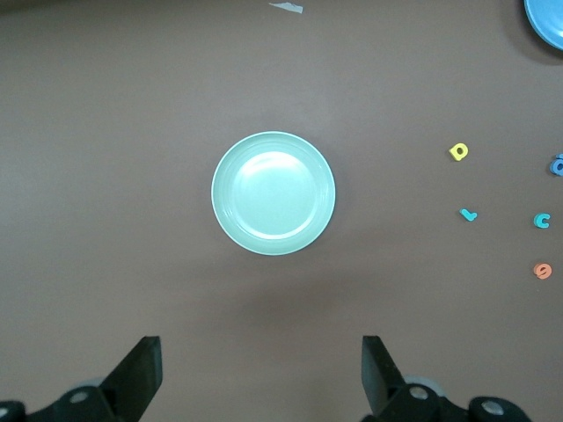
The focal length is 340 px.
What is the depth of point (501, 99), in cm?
55.0
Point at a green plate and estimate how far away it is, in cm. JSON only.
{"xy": [273, 188], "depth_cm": 55.7}
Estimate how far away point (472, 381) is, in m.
0.601
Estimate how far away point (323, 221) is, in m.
0.552
